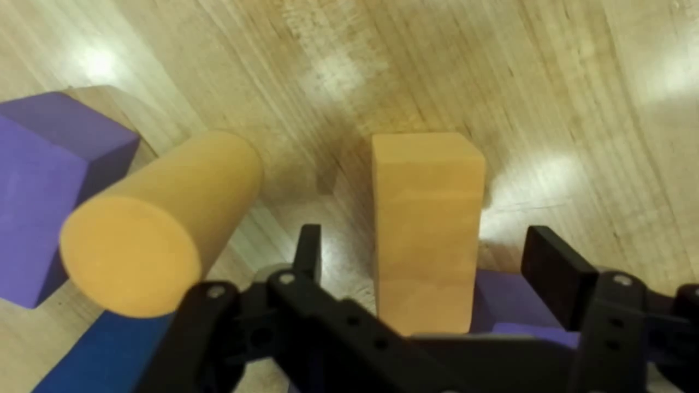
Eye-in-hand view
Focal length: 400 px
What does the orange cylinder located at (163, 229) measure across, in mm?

34 mm

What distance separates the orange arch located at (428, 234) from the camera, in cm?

14.6 cm

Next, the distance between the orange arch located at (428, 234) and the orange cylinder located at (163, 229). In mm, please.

88 mm

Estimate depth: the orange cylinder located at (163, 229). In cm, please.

10.5 cm

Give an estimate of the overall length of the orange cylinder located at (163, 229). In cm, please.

8.1 cm

